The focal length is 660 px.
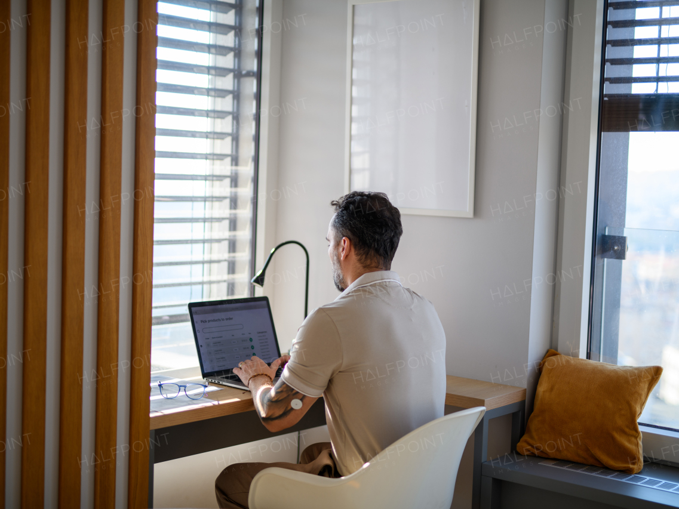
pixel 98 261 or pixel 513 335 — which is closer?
pixel 98 261

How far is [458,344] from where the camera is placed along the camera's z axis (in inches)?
104

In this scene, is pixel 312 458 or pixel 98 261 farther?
pixel 312 458

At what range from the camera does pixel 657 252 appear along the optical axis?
2.45m

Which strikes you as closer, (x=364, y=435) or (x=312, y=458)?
(x=364, y=435)

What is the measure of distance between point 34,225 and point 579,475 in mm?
1848

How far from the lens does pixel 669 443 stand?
93.8 inches

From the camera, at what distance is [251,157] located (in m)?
3.08

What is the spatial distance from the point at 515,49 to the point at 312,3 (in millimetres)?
1025

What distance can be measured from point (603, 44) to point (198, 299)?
6.42 ft

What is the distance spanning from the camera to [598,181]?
2580mm

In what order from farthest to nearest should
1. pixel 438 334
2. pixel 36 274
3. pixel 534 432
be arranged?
pixel 534 432 → pixel 438 334 → pixel 36 274

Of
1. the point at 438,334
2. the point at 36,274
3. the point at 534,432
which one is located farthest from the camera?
the point at 534,432

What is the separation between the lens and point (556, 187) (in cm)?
259

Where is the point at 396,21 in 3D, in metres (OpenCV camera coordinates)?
(0.24, -0.96, 2.72)

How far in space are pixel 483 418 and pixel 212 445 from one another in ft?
3.37

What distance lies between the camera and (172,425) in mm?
2027

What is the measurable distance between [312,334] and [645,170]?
1.48 meters

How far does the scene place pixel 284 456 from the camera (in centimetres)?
315

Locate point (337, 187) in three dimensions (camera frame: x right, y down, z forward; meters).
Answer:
(-0.01, -0.30, 2.95)

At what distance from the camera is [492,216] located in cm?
253

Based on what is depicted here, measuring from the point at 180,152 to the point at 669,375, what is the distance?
2.12 metres

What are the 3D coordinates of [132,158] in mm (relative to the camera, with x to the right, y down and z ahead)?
(-556, -258, 1783)
